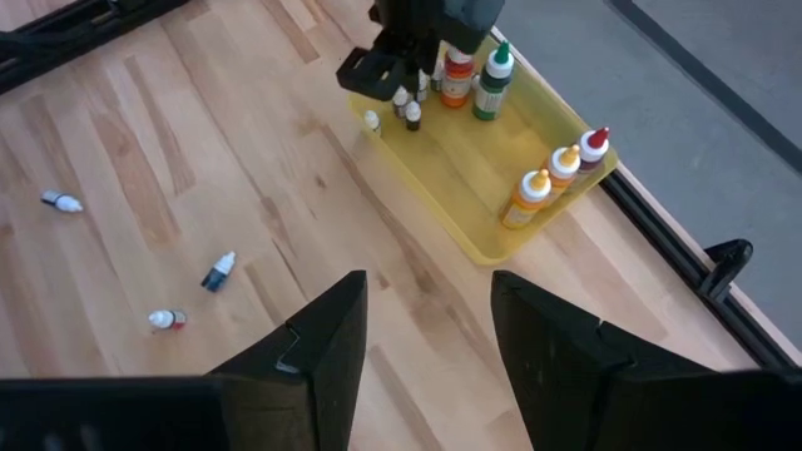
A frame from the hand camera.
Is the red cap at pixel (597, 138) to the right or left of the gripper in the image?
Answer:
right
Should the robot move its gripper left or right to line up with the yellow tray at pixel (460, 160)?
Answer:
right
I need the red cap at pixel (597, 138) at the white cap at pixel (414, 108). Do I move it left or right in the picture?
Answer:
left
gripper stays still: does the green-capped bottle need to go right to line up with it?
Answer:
no
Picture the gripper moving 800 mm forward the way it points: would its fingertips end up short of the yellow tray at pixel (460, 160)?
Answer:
no
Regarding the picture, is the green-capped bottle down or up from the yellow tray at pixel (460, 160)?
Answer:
up
